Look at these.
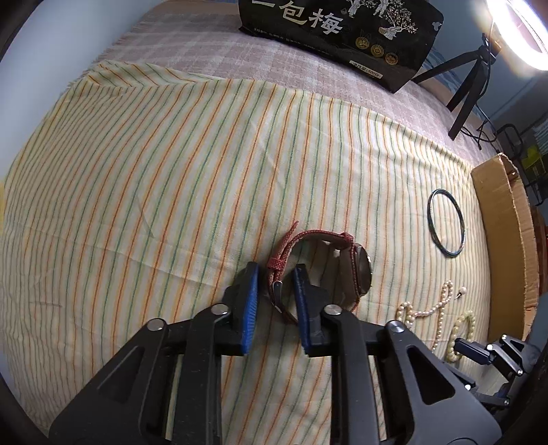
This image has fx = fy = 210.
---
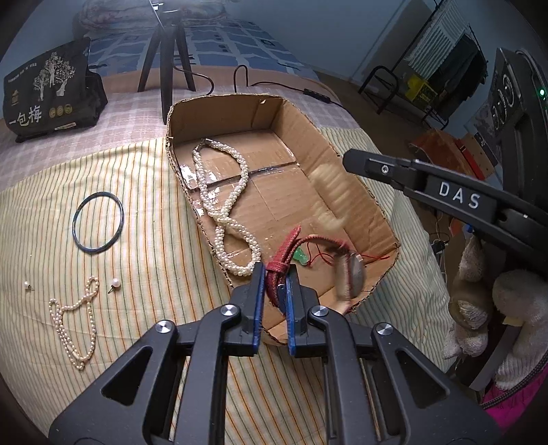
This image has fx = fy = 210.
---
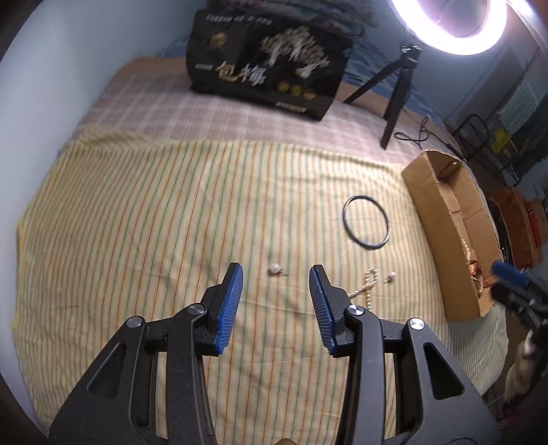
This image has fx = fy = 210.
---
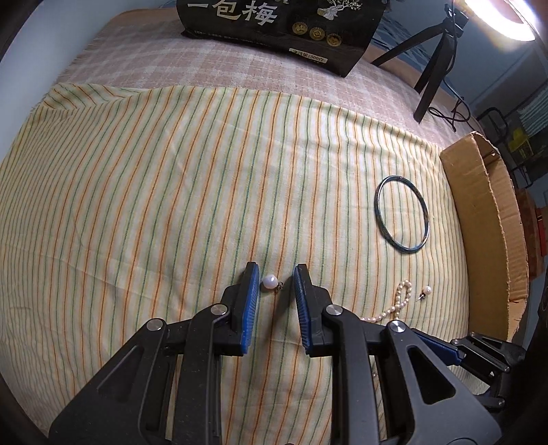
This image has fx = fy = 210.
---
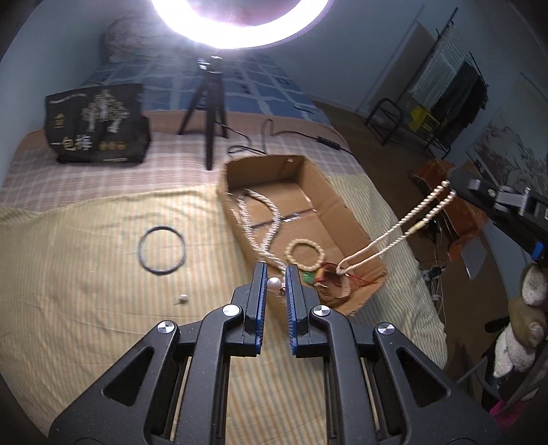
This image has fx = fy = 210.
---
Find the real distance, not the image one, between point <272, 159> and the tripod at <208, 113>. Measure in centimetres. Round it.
14 cm

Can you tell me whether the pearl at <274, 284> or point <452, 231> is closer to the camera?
The pearl at <274, 284>

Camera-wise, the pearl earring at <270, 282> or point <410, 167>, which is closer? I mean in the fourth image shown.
The pearl earring at <270, 282>

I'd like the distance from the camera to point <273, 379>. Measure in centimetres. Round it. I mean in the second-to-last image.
10 cm

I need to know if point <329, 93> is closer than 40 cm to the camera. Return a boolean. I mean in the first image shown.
True

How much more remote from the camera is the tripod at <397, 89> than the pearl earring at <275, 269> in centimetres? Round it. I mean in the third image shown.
7 cm

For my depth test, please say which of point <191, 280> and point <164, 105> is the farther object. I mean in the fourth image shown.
Point <164, 105>

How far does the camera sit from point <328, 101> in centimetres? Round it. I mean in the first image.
17 cm

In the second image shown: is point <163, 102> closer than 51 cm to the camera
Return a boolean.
True

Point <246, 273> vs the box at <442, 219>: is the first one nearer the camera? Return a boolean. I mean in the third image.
True

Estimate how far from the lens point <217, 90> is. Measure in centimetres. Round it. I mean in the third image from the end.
28 cm

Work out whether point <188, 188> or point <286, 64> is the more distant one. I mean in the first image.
Point <286, 64>

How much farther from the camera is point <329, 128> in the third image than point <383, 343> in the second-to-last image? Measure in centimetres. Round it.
25 cm

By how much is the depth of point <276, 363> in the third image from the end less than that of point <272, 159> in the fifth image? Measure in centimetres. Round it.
19 cm

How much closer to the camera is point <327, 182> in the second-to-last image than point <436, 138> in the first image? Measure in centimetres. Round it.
5 cm

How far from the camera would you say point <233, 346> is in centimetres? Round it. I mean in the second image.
7 cm

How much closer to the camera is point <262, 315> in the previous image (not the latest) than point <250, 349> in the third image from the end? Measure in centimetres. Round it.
4 cm

